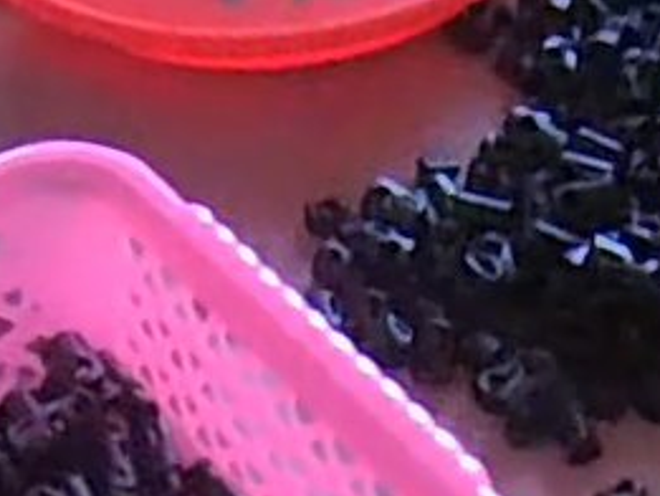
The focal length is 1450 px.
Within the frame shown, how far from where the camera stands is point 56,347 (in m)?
0.436

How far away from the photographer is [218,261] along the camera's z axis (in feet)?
1.254

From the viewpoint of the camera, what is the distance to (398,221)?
45.9cm

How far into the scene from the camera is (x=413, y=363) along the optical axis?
442 millimetres

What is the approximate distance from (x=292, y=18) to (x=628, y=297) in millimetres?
177

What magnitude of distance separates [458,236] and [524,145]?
4.1 cm

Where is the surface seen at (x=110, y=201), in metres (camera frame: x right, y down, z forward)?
(-0.061, -0.013, 0.403)

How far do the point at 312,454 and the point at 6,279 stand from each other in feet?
0.358

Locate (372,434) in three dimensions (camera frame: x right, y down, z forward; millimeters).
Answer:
(10, 45, 353)

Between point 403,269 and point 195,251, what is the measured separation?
0.275ft

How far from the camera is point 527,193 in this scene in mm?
458

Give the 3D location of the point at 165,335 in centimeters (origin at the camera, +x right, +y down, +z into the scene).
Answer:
(-4.7, 2.5, 41.5)

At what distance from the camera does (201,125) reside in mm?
514

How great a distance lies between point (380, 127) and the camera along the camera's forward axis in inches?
20.07

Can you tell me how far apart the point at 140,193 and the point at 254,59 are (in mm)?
140

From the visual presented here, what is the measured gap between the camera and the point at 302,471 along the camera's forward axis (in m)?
0.384

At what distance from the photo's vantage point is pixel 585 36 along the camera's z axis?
1.626 ft

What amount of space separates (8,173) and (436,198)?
0.139 metres
